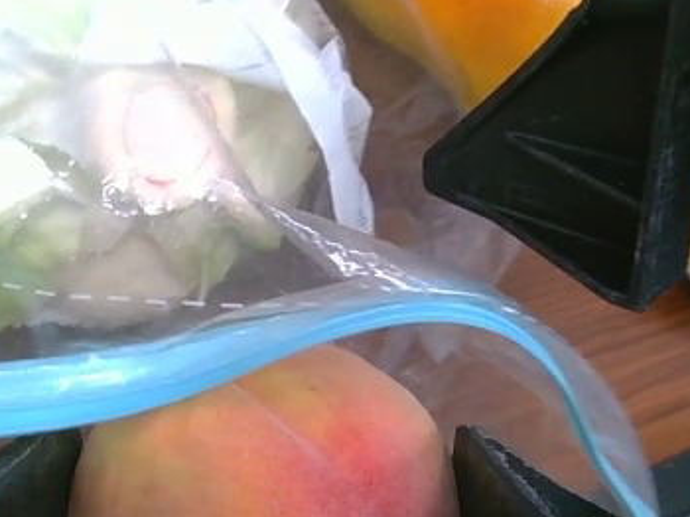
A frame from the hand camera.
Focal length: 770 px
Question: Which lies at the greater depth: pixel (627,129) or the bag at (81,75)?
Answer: pixel (627,129)

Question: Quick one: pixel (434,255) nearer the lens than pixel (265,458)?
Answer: No

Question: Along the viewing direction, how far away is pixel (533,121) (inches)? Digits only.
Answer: 7.3

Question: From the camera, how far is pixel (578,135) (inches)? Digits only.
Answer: 7.0

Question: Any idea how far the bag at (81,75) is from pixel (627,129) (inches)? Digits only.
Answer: 4.4

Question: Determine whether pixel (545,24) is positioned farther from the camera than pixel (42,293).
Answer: Yes

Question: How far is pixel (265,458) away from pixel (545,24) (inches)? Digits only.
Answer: 7.2

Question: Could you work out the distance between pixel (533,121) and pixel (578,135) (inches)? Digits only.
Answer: 0.5

